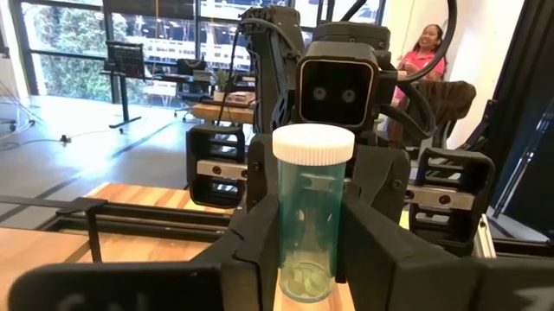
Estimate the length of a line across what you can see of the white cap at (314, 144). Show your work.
True span ≈ 2.5 cm
Edges: (273, 144), (353, 144)
Apparent span = 353 − 273 = 80 px
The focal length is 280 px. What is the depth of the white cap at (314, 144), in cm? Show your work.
Depth = focal length × true span ÷ apparent span = 280 × 2.5 ÷ 80 = 8.8 cm
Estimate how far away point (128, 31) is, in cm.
380.6
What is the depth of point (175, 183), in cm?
240.1
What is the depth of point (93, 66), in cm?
400.0
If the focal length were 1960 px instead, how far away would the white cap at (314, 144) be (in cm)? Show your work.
Depth = focal length × true span ÷ apparent span = 1960 × 2.5 ÷ 80 = 61.2 cm
